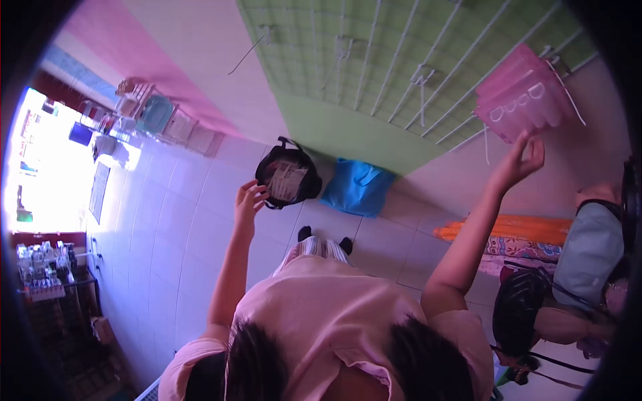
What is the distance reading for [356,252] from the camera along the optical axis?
1298 millimetres

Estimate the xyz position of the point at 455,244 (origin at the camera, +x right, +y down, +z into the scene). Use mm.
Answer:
(254, 71, 330)

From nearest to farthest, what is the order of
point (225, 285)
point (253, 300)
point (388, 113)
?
point (253, 300), point (225, 285), point (388, 113)

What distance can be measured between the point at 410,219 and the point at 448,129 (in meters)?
0.91

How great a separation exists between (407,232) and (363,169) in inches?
22.31

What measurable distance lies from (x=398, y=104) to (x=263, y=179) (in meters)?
0.97

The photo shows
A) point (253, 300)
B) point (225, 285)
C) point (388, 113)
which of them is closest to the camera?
point (253, 300)

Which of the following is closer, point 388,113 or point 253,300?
point 253,300

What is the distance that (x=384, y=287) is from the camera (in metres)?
0.26

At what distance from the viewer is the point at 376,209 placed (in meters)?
1.28

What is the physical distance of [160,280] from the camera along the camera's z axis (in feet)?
4.38

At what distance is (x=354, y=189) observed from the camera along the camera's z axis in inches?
46.25

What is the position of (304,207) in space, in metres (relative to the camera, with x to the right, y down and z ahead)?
(-0.117, -0.002, 1.353)

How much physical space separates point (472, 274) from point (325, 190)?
1.10 m

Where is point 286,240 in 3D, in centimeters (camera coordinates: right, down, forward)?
(-23.5, 21.3, 131.3)

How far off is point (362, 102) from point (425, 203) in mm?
913

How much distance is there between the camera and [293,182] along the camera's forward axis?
4.042 feet

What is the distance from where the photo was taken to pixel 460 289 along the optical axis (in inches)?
12.16

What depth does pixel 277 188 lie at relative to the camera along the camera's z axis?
1.24 metres

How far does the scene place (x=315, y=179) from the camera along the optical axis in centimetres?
127.0

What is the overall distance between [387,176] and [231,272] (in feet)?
3.04

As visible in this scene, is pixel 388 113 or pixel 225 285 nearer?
pixel 225 285
